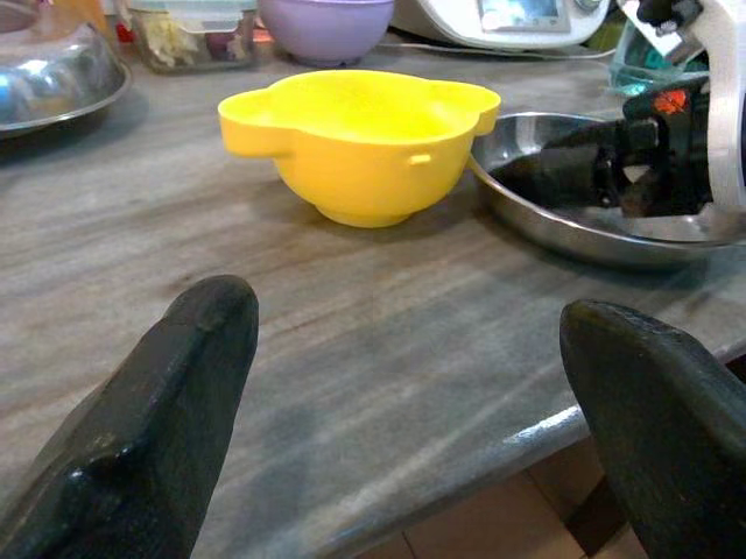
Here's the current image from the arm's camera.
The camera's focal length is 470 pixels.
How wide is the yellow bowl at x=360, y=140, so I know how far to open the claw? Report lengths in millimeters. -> roughly 114 mm
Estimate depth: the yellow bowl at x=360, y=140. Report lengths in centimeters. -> roughly 19.4 cm
